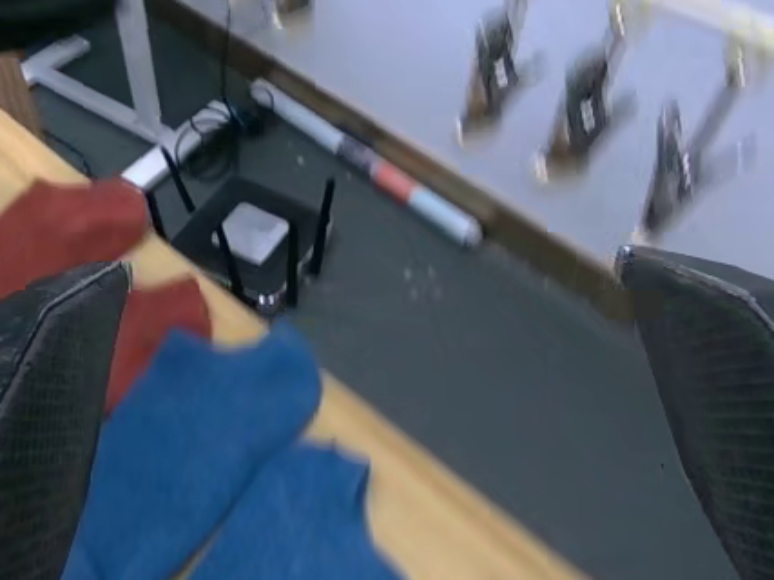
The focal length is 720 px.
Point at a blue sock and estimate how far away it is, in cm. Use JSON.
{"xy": [209, 412], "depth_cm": 36.4}
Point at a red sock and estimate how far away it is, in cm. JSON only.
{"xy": [55, 229], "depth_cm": 45.0}
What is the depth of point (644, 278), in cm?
10.1
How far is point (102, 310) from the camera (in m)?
0.095
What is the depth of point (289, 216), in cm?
120.6
